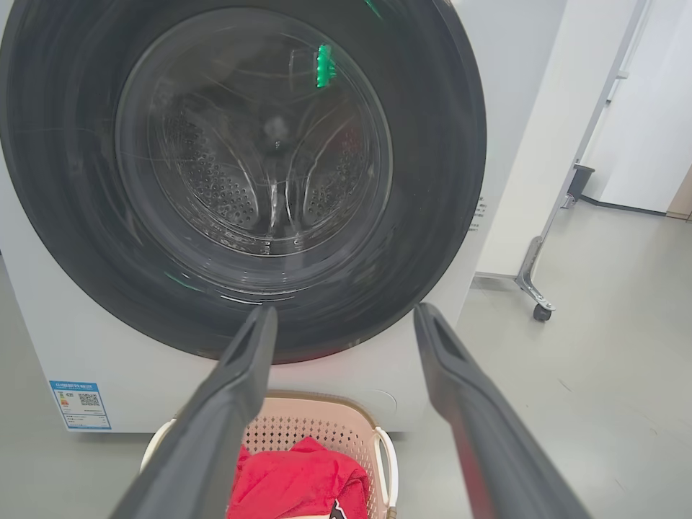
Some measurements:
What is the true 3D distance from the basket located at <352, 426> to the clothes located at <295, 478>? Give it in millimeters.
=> 109 millimeters
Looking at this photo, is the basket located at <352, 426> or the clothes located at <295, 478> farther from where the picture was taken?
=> the basket
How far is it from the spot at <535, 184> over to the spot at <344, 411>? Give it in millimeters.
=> 975 millimeters
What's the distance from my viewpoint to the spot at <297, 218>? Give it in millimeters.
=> 481 millimeters
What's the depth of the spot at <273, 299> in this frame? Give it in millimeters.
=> 453 millimeters
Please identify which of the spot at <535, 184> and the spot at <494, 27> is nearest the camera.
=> the spot at <494, 27>
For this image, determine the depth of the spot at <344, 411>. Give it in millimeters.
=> 516 millimeters
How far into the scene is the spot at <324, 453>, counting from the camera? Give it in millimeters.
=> 470 millimeters
